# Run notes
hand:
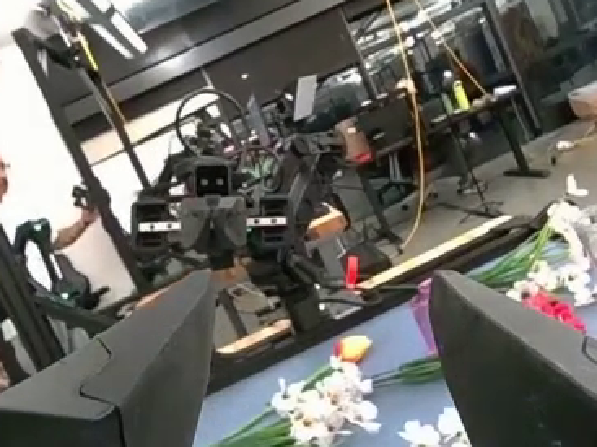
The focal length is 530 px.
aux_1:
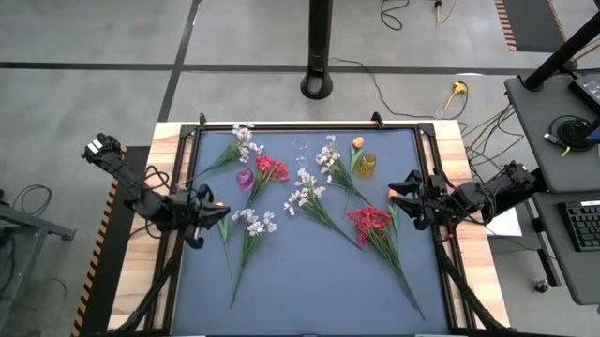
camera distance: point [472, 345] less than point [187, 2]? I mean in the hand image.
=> Yes.
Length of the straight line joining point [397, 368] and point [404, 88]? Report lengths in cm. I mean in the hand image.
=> About 374.9 centimeters.
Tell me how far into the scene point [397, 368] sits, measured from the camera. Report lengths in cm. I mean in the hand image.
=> About 56.8 centimeters.
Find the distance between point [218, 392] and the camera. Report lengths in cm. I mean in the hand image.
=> 75.2 centimeters from the camera.
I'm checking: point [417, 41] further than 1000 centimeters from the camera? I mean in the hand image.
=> No.
